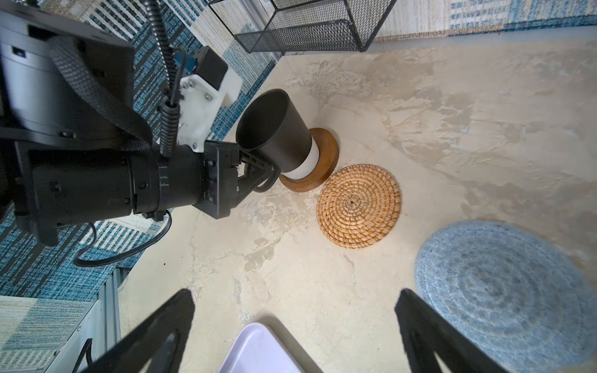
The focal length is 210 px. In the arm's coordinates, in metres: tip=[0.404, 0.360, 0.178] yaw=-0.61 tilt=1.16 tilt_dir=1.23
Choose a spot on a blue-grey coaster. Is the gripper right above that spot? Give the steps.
Blue-grey coaster: at (496, 280)
Going straight down, the gripper lands at: (378, 323)
Offset right in the picture: about 0.102 m
Offset up in the picture: about 0.024 m
Picture right, in the arm's axes = (cos(yaw), sin(yaw)) = (cos(-0.61), sin(-0.61)) = (0.820, -0.573)
Picture up, in the arm's axes = (-sin(yaw), cos(yaw)) = (0.573, 0.820)
Move = offset right * picture right + offset up * picture up = 0.102 * (0.820, -0.573) + 0.024 * (0.573, 0.820) = (0.097, -0.039) m
New position = tip + move = (0.404, 0.360) + (0.097, -0.039) = (0.501, 0.321) m
Length of the move = sqrt(0.097^2 + (-0.039)^2) = 0.105 m
Lined up (within 0.02 m)? 0.105 >= 0.02, so no
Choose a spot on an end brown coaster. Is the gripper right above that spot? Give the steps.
End brown coaster: at (305, 184)
Going straight down, the gripper lands at: (378, 323)
Offset right in the picture: about -0.066 m
Offset up in the picture: about 0.171 m
Picture right, in the arm's axes = (cos(yaw), sin(yaw)) = (cos(-0.61), sin(-0.61)) = (0.820, -0.573)
Picture up, in the arm's axes = (-sin(yaw), cos(yaw)) = (0.573, 0.820)
Move = offset right * picture right + offset up * picture up = -0.066 * (0.820, -0.573) + 0.171 * (0.573, 0.820) = (0.044, 0.178) m
New position = tip + move = (0.404, 0.360) + (0.044, 0.178) = (0.448, 0.538) m
Length of the move = sqrt(0.044^2 + 0.178^2) = 0.183 m
Lined up (within 0.02 m)? 0.183 >= 0.02, so no
